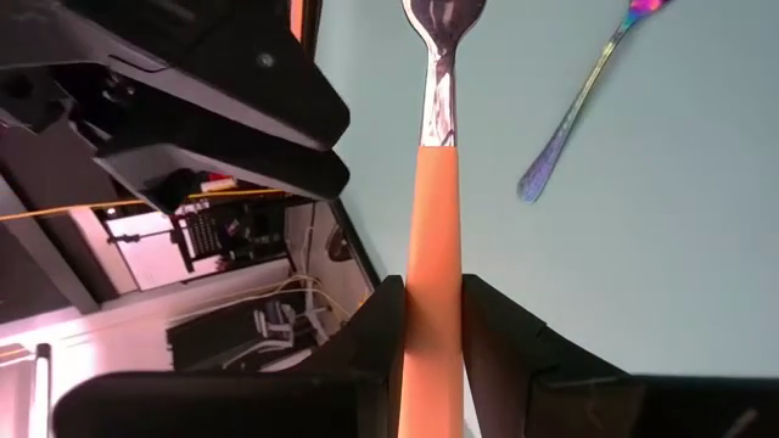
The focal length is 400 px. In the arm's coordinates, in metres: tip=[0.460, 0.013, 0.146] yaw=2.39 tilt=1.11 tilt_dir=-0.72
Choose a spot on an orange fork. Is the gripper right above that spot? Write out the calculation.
Orange fork: at (437, 230)
Going straight down, the gripper lands at: (724, 207)
Gap right in the picture ≈ 0.005 m, ignoring height (the point only appears left of the landing spot because of the viewpoint)
Gap up in the picture ≈ 0.021 m, ignoring height (the point only appears below the landing spot because of the viewpoint)
Picture right, in the arm's axes = (cos(yaw), sin(yaw)) = (cos(2.39), sin(2.39)) = (-0.731, 0.683)
Picture up, in the arm's axes = (-sin(yaw), cos(yaw)) = (-0.683, -0.731)
Move = gap right · picture right + gap up · picture up = 0.005 · (-0.731, 0.683) + 0.021 · (-0.683, -0.731) = (-0.018, -0.012) m
Goal = tip + move = (0.460, 0.013) + (-0.018, -0.012) = (0.442, 0.001) m
Distance to move = √((-0.018)² + (-0.012)²) = 0.022 m
Lined up (within 0.02 m)? 0.022 ≥ 0.02, so no
